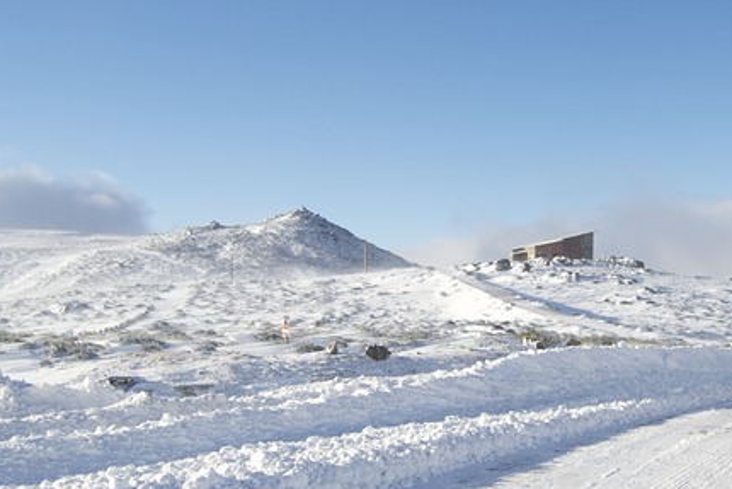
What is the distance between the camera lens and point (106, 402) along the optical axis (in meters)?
17.9

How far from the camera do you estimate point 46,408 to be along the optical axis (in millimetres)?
17126

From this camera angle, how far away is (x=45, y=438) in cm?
1225

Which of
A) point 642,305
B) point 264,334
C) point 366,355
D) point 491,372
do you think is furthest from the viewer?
point 642,305

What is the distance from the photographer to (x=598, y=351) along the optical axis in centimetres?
2385

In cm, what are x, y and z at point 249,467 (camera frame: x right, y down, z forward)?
(-122, 236, 911)

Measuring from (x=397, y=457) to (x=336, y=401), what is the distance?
5.35m

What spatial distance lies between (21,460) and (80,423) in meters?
4.04

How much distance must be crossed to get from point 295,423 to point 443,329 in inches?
975

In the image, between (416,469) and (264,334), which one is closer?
(416,469)

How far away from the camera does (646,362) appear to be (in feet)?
81.5

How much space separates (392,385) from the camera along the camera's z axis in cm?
1758

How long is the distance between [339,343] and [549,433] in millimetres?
17635

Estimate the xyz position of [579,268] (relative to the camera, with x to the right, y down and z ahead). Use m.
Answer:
(17.57, 1.99, 68.96)

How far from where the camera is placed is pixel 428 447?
10.7 m

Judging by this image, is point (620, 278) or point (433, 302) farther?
point (620, 278)

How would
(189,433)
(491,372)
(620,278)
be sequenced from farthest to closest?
(620,278), (491,372), (189,433)

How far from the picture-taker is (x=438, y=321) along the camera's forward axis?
45.9 meters

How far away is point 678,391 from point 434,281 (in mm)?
41531

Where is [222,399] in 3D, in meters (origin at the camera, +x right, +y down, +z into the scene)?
(-2.83, 3.08, 17.15)

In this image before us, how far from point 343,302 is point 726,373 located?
3115cm

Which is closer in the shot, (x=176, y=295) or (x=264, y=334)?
(x=264, y=334)

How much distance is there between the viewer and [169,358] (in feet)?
85.4
